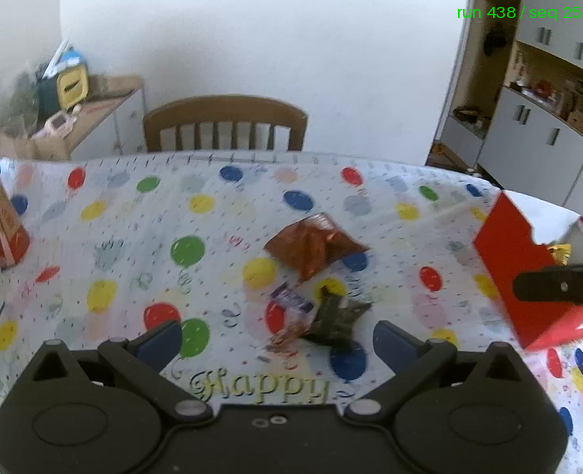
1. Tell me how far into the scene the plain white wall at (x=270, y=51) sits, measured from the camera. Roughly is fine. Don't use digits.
ninety-four centimetres
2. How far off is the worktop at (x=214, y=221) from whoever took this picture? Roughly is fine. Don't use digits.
thirty-nine centimetres
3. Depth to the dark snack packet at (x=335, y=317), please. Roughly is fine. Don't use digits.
twenty-six centimetres
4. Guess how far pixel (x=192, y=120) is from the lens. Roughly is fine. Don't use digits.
seventy-four centimetres
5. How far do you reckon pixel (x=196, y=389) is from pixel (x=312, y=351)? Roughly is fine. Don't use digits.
eleven centimetres
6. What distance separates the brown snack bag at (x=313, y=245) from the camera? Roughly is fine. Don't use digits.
thirty-one centimetres
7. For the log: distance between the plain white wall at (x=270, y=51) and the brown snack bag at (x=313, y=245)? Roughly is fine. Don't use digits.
ninety-four centimetres
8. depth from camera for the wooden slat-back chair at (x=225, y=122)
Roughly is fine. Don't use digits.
seventy-nine centimetres
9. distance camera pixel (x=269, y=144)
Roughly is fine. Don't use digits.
eighty-two centimetres
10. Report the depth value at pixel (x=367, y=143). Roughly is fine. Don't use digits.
one hundred twenty-five centimetres
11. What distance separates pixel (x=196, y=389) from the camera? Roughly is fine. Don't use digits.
twenty-two centimetres
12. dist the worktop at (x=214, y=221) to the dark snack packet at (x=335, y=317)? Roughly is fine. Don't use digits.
twenty-one centimetres
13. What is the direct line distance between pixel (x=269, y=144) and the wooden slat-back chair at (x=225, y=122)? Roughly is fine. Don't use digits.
fourteen centimetres
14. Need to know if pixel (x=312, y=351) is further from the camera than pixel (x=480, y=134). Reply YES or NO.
NO
